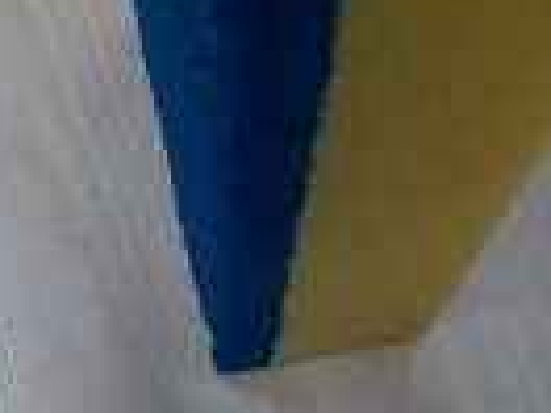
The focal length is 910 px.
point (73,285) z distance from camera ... 5.6 inches
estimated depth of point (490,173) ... 3.6 inches
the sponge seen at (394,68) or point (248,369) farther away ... point (248,369)
